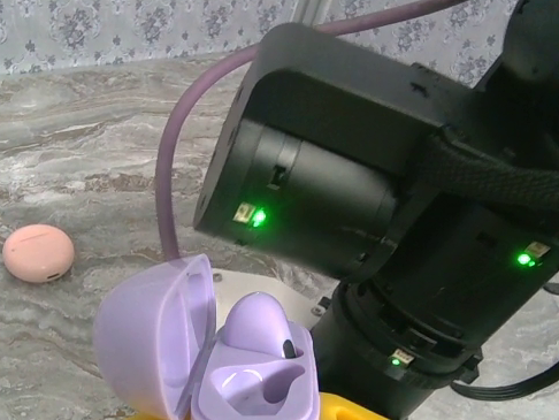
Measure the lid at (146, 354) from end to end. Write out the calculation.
Physical size: about 2.6 cm
Edge pixels: (132, 407), (173, 261)
Size in the image = sqrt((173 - 132)^2 + (407 - 261)^2) = 152 px
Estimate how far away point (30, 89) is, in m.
0.496
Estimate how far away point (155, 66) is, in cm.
61.0
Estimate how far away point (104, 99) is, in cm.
52.1
